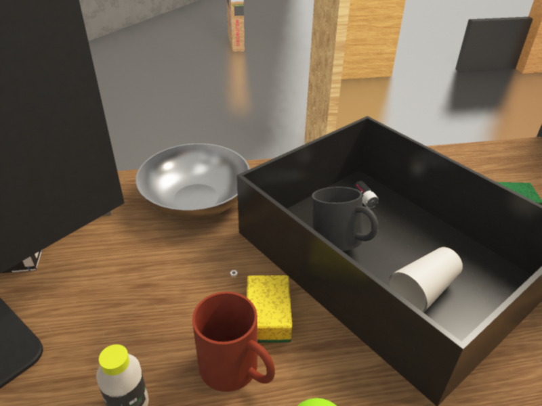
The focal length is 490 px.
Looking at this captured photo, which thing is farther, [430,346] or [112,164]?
[112,164]

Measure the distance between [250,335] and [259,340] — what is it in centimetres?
10.5

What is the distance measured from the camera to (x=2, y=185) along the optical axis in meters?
0.576

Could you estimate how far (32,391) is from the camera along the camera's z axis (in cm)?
60.0

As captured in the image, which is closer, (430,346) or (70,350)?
(430,346)

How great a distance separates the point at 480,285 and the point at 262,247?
0.337 metres

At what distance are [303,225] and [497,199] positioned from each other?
319 mm

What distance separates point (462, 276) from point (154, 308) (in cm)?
46.7

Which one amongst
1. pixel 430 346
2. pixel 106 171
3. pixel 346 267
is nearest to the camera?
pixel 430 346

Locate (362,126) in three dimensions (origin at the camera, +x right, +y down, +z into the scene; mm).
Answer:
(169, -140, 901)

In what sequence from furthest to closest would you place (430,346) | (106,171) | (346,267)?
(106,171)
(346,267)
(430,346)

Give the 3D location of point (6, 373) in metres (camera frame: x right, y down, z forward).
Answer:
(-0.328, 0.212, 0.608)

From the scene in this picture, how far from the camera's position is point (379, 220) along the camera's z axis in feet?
2.799

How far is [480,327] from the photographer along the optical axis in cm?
53.9

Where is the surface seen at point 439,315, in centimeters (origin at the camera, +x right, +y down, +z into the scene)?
(23.9, 16.0, 69.6)

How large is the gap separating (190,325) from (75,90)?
343 mm

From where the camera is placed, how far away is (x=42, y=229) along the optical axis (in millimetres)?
645

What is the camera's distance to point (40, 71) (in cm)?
55.3

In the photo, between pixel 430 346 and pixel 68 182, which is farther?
pixel 68 182

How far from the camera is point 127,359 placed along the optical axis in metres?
0.529

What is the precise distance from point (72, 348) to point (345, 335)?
0.366 metres

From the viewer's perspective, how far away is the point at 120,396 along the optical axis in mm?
537

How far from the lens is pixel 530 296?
0.632m
